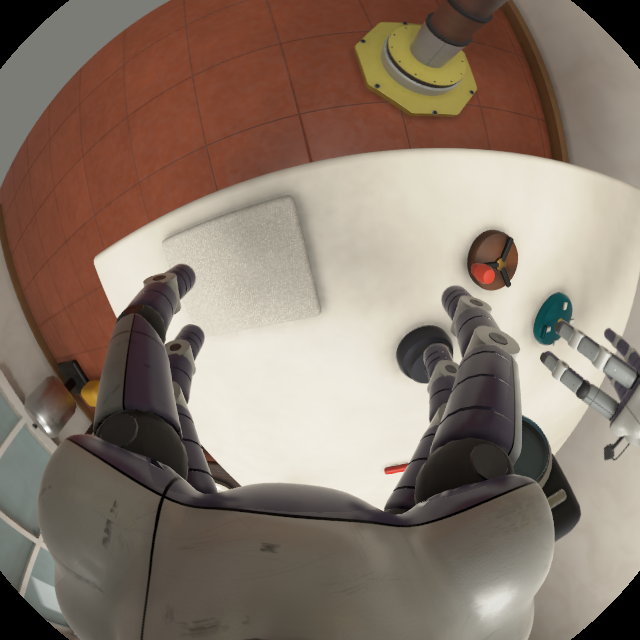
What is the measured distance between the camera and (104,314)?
1296 millimetres

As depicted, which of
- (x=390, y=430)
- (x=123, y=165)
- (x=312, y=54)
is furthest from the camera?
(x=123, y=165)

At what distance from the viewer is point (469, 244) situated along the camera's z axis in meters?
0.316

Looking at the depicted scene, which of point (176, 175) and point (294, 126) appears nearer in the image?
point (294, 126)

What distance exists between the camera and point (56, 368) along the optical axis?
1.592 metres

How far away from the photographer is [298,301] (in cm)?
35.1

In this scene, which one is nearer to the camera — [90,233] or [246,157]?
[246,157]

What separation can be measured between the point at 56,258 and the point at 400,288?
235.6 cm

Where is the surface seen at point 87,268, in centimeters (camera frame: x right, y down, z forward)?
(-161.4, -35.7, 112.9)

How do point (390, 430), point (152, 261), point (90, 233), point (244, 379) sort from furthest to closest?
point (90, 233) → point (390, 430) → point (244, 379) → point (152, 261)

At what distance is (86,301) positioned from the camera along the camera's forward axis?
1249 mm

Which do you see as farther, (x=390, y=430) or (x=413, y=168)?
(x=390, y=430)

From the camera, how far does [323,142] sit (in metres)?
0.863

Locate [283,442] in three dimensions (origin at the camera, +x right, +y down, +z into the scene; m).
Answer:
(-0.090, 0.301, 0.547)

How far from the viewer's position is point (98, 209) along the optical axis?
0.952m

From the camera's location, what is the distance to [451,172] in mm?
268

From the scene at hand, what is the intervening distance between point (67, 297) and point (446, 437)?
2422mm

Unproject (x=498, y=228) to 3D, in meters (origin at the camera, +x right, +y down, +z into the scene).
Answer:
(0.284, -0.145, 0.298)

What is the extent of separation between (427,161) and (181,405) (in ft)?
1.252

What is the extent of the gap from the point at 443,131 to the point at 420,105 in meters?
0.167

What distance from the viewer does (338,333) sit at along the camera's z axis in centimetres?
39.5

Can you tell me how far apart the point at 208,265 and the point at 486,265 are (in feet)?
1.286

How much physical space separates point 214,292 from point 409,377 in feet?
1.149
